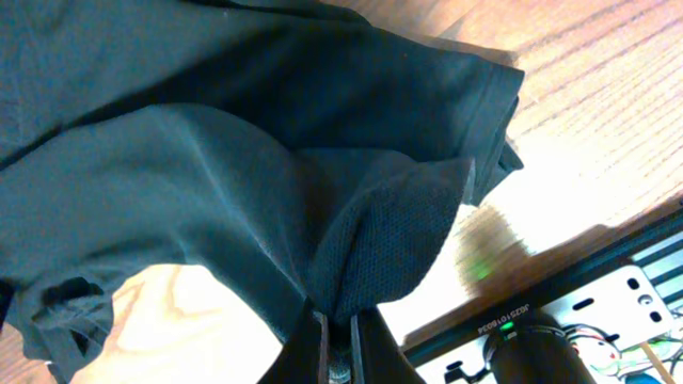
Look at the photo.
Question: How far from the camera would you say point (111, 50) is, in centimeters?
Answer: Maybe 25 cm.

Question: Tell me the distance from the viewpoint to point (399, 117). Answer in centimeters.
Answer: Maybe 24 cm.

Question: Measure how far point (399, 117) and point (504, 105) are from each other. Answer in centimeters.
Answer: Best guess: 7 cm.

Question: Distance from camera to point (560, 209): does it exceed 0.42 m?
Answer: no

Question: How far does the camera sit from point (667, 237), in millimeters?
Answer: Roughly 243 mm.

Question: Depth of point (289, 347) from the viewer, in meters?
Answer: I'd estimate 0.07 m.

